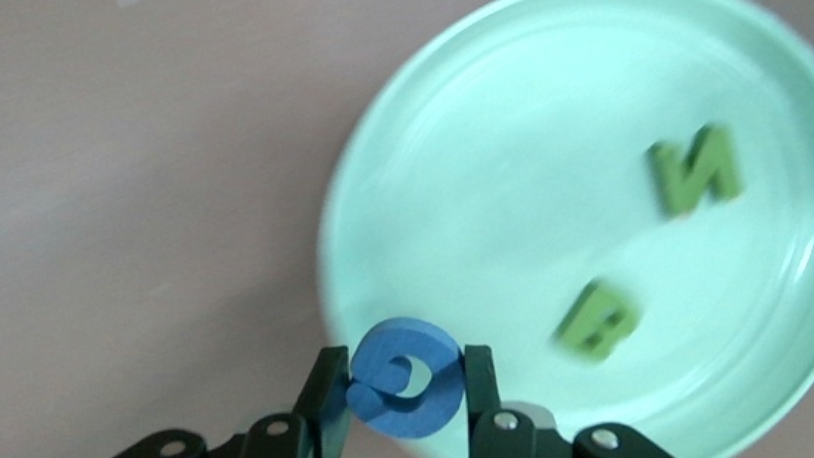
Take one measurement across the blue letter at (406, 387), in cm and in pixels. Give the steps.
Real size ≈ 3.3 cm
Endpoints: (399, 438), (416, 318)
Size in pixels = √((416 - 399)² + (438 - 318)²) = 121 px
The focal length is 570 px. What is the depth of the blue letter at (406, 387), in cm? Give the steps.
Distance = focal length × real size / size in pixels = 570 × 3.3 / 121 = 15.5 cm
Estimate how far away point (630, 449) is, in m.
0.10
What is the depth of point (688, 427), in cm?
23.2
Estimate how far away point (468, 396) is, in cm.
13.0
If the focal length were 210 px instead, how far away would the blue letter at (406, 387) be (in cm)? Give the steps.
Distance = focal length × real size / size in pixels = 210 × 3.3 / 121 = 5.7 cm
